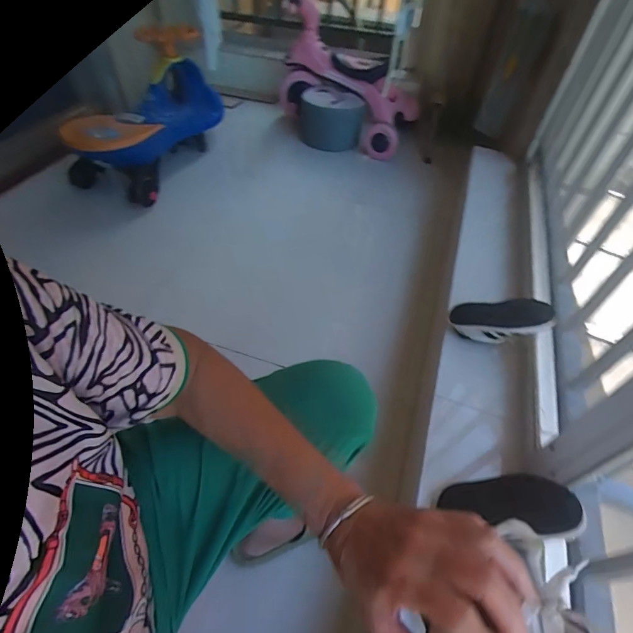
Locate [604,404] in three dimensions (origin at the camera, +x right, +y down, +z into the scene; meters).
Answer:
(0.355, 0.109, 0.475)

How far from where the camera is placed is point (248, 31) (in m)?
2.20

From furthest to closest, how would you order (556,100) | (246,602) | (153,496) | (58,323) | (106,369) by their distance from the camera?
(556,100) > (246,602) > (153,496) > (106,369) > (58,323)

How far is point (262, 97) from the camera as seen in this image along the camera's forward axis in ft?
6.52

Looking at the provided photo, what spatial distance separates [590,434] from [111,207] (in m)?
1.73

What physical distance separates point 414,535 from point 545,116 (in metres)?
1.34

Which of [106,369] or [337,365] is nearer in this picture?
[106,369]

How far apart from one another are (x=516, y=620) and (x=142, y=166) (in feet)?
5.19

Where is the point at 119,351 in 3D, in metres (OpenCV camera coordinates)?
(-0.149, 0.026, 0.290)

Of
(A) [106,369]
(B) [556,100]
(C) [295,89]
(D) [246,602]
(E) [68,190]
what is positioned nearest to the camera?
(A) [106,369]

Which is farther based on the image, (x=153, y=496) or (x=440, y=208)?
(x=440, y=208)

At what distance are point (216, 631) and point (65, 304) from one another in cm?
67.4

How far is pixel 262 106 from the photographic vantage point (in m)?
2.05

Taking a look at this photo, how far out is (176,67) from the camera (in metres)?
1.58

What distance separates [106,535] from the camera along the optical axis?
0.28 metres

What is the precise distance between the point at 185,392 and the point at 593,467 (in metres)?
0.49

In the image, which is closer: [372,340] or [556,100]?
[556,100]

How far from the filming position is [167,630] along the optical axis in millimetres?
367

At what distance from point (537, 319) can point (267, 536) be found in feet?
2.07

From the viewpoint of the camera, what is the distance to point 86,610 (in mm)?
245

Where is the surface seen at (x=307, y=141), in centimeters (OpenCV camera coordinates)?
(-4.3, -83.1, 183.1)

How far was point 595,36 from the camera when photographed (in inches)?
37.89

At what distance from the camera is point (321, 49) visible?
5.881 feet
